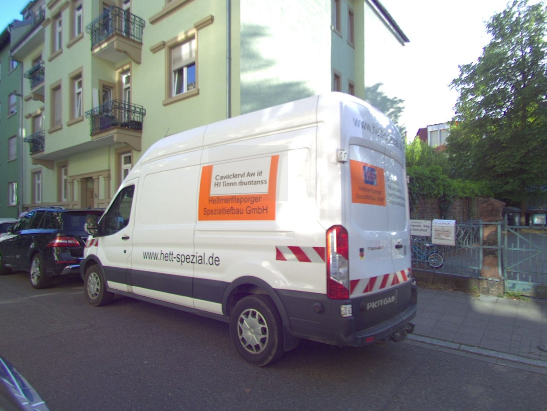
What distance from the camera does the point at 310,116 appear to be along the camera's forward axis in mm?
3264

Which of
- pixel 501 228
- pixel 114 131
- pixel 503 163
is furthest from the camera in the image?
pixel 503 163

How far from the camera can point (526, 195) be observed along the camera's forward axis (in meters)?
19.6

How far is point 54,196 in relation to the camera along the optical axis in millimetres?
18585

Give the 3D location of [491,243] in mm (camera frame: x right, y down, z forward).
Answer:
(3734, 622, 5758)

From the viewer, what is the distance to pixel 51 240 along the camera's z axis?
7.05 m

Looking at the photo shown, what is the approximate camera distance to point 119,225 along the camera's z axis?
19.1 feet

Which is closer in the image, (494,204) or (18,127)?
(494,204)

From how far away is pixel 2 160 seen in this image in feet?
81.3

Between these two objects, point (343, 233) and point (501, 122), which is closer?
point (343, 233)

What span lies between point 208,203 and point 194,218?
0.31 meters

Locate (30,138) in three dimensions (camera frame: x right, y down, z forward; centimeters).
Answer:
(-1487, -394, 2117)

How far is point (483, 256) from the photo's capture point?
5.89m

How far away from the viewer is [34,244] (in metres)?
7.36

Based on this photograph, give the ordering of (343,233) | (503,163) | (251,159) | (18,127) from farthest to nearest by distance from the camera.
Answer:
(18,127) > (503,163) > (251,159) > (343,233)

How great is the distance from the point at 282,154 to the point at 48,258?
6.10 meters

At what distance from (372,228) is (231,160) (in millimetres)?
1711

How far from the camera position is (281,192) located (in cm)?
338

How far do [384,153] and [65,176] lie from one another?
63.8ft

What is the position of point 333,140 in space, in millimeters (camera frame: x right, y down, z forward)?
(541, -564, 3064)

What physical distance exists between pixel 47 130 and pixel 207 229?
16.5 m

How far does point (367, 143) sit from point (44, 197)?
21342 mm

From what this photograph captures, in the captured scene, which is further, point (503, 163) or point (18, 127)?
point (18, 127)
